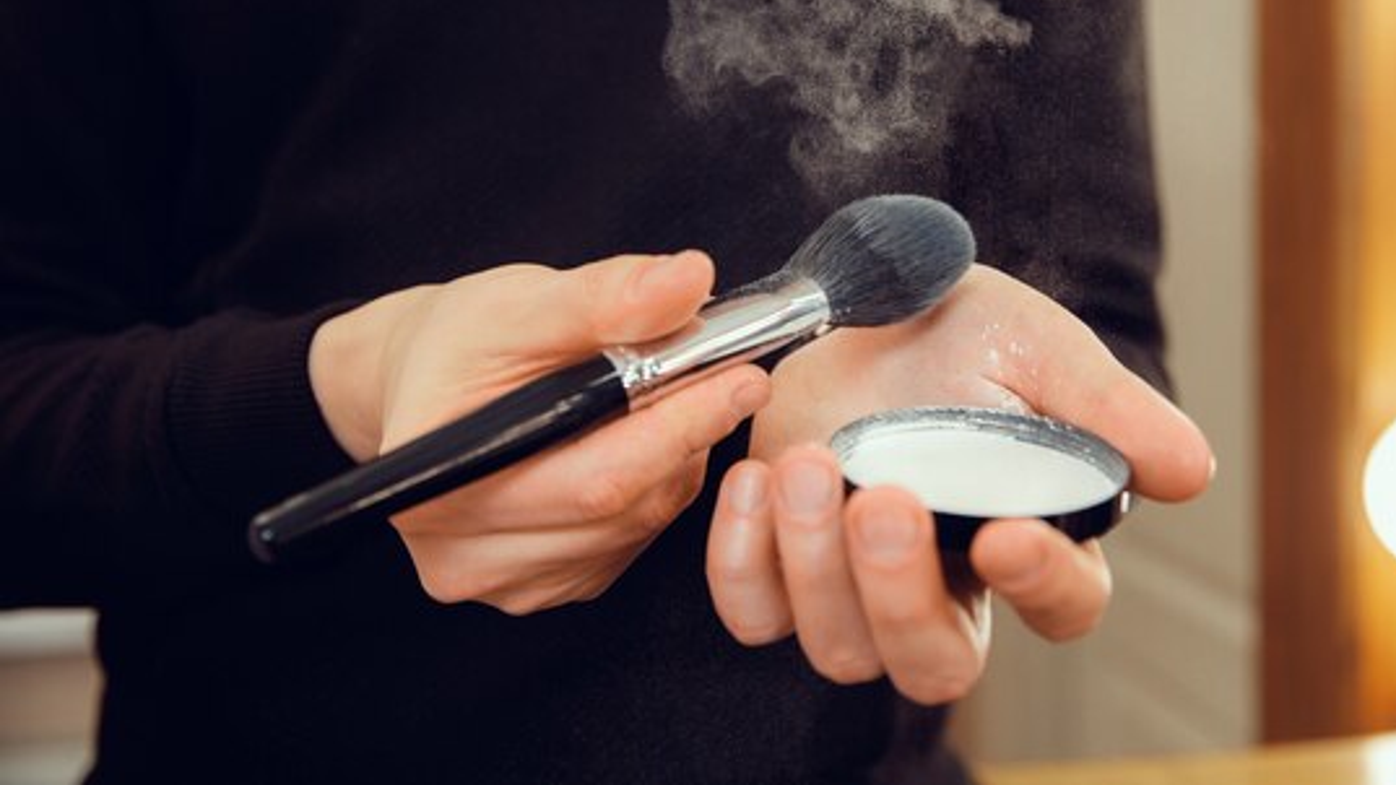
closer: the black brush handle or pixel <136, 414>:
The black brush handle
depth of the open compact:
55 centimeters
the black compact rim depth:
56 centimeters
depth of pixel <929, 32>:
56 centimeters
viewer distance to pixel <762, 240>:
59 centimeters
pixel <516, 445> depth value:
51 centimeters
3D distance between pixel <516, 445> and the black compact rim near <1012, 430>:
13 centimeters
